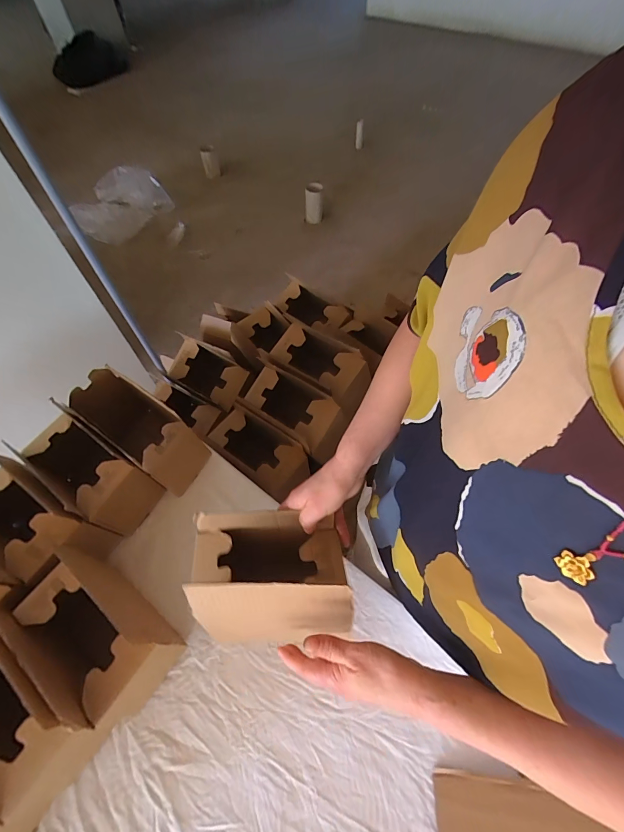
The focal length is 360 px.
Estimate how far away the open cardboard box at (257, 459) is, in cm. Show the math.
Edge pixels: (224, 416), (302, 481)
Actual span ≈ 23.8 cm
Span in pixels = √((302 - 224)² + (481 - 416)²) = 102 px
Depth = focal length × actual span / span in pixels = 360 × 23.8 / 102 = 84.0 cm
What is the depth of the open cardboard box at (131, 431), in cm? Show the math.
Edge pixels: (76, 388), (192, 483)
Actual span ≈ 28.6 cm
Span in pixels = √((192 - 76)² + (483 - 388)²) = 150 px
Depth = focal length × actual span / span in pixels = 360 × 28.6 / 150 = 68.6 cm
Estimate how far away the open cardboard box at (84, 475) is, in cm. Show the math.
Edge pixels: (50, 400), (155, 506)
Actual span ≈ 26.5 cm
Span in pixels = √((155 - 50)² + (506 - 400)²) = 149 px
Depth = focal length × actual span / span in pixels = 360 × 26.5 / 149 = 64.0 cm
